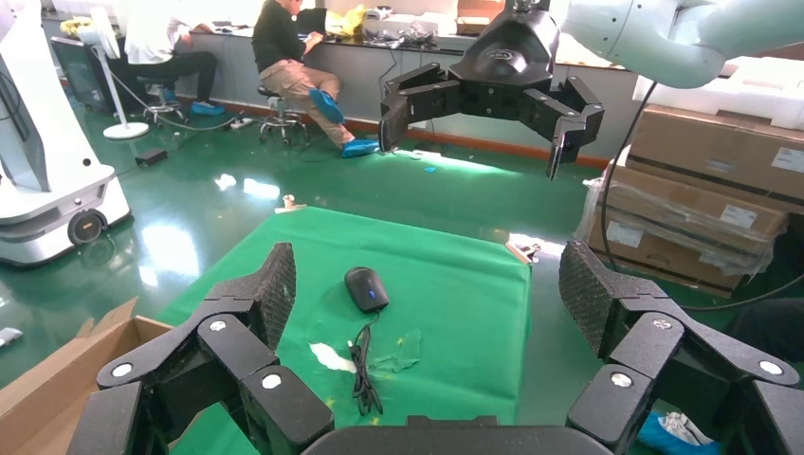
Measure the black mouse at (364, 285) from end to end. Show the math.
True size ≈ 8.8 cm
Edges: (355, 267), (378, 312)
Size in the image = √((378 − 355)² + (312 − 267)²) = 51 px
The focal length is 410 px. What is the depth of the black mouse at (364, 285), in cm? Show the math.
Distance from the camera = focal length × true size / size in the image = 410 × 8.8 / 51 = 70.7 cm
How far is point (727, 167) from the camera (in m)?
1.519
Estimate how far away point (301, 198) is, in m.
2.259
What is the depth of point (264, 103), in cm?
312.3
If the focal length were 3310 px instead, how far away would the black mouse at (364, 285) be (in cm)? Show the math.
Distance from the camera = focal length × true size / size in the image = 3310 × 8.8 / 51 = 571.1 cm
